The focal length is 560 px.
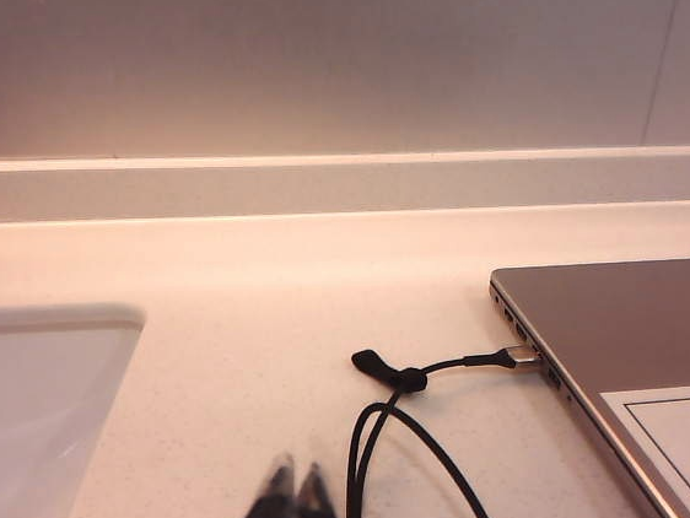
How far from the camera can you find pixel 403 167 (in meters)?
0.513

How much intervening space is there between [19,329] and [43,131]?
20.7cm

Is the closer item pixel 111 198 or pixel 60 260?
pixel 60 260

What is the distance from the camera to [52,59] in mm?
458

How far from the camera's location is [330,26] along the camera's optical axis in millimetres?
466

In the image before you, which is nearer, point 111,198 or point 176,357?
point 176,357

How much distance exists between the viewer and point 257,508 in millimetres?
230

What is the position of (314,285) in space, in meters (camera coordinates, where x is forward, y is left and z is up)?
(0.402, 0.022, -0.019)

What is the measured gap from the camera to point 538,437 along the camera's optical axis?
0.870 feet

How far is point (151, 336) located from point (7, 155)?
10.46 inches

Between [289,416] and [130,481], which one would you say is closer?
[130,481]

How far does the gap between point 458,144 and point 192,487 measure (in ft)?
1.287

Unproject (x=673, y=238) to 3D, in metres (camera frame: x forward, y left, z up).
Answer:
(0.476, -0.281, 0.017)

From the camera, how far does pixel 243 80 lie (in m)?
0.479

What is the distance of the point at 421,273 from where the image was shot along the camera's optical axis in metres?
0.418

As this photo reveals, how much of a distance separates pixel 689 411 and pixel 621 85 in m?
0.364

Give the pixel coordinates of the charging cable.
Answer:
[436, 448]

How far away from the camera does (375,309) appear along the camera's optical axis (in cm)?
37.2
